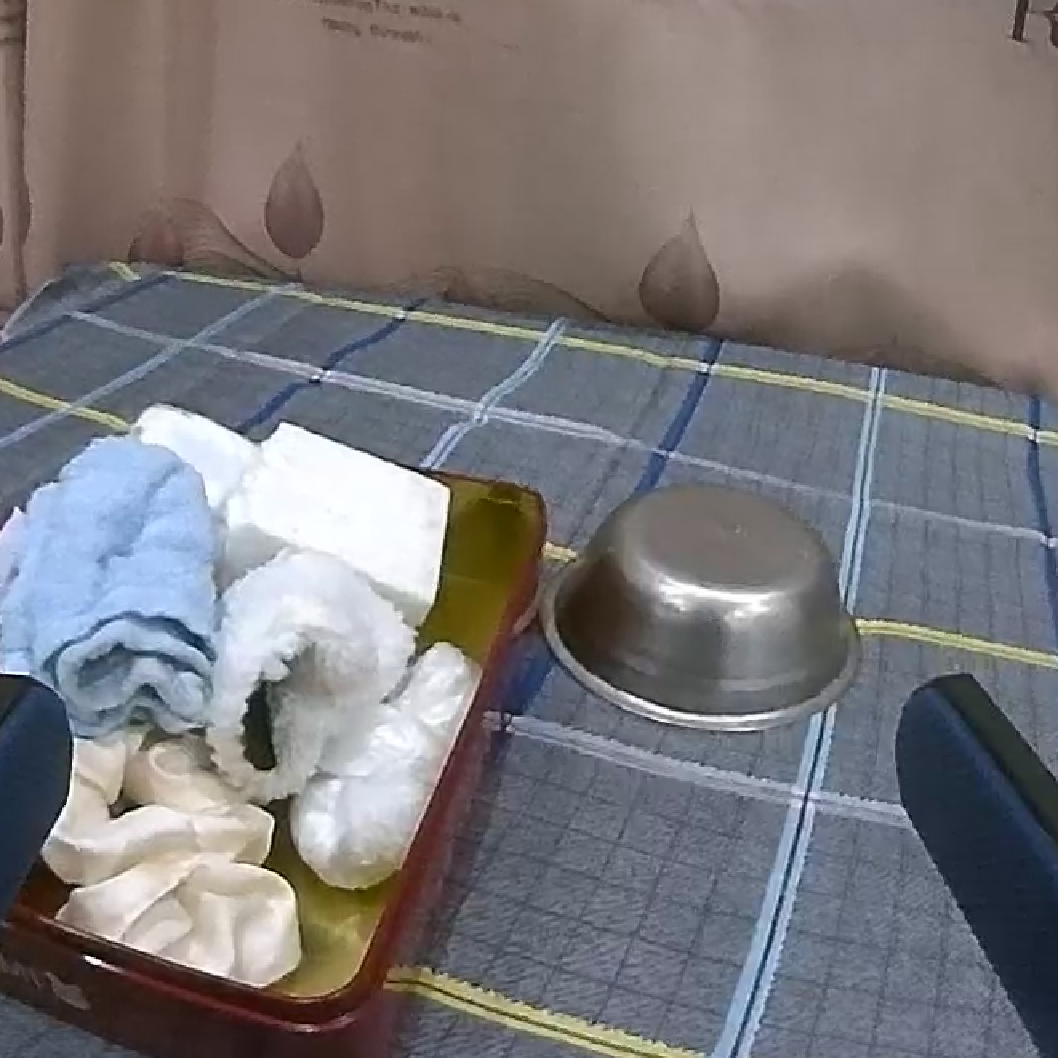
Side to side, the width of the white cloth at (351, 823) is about 30 mm.
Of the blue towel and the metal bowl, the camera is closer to the blue towel.
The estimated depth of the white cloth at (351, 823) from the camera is 245 mm.
